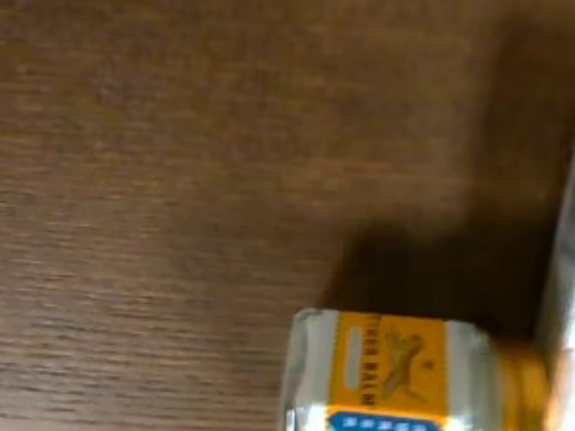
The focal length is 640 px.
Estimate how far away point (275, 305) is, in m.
0.161
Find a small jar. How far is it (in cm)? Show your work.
Position in the image: (414, 396)
Endpoints: (280, 404), (546, 427)
Span in the image = √((546 − 280)² + (427 − 404)²) = 267 px
Actual span ≈ 5.6 cm
Distance from the camera = focal length × actual span / span in the image = 640 × 5.6 / 267 = 13.4 cm
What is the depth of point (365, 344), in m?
0.133
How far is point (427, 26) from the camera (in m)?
0.141
